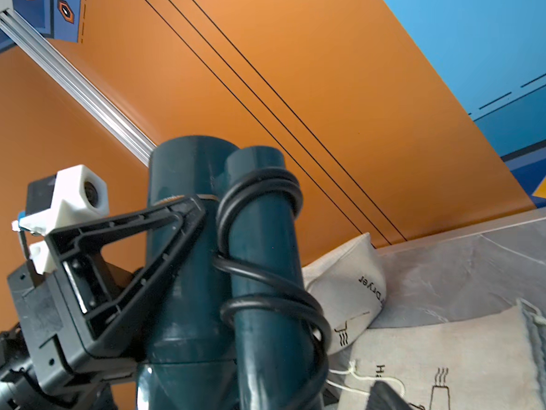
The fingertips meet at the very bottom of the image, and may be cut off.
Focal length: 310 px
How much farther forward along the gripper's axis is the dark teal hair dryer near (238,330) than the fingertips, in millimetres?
30

